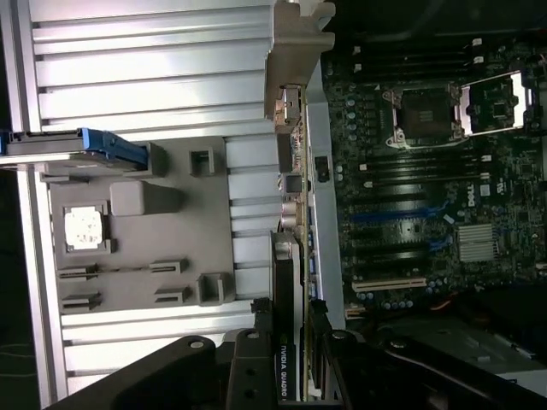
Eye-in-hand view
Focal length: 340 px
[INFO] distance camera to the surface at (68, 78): 0.417 metres
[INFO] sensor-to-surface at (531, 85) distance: 0.407 metres
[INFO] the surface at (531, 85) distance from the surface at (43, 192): 0.618 metres
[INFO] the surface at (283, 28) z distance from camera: 0.122 metres
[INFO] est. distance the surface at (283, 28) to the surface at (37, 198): 0.428 metres
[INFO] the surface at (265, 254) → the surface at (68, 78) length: 0.331 metres
